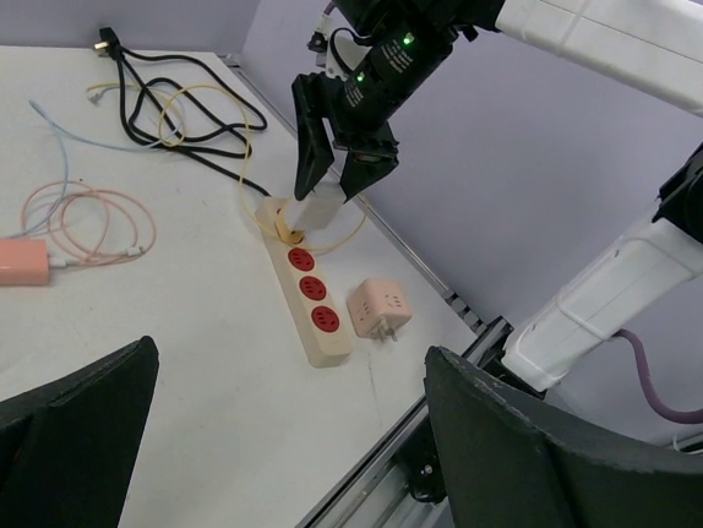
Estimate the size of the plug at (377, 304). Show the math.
True size ≈ 7.5 cm
Edges: (369, 280), (388, 334)
Apparent size = √((388 - 369)² + (334 - 280)²) = 57 px
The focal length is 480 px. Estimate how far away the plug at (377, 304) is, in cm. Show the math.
Depth = focal length × true size / apparent size = 480 × 7.5 / 57 = 63.2 cm
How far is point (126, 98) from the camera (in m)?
0.686
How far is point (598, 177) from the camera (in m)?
0.645
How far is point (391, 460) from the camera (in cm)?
53.1
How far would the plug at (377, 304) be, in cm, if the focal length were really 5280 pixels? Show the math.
Depth = focal length × true size / apparent size = 5280 × 7.5 / 57 = 694.7 cm
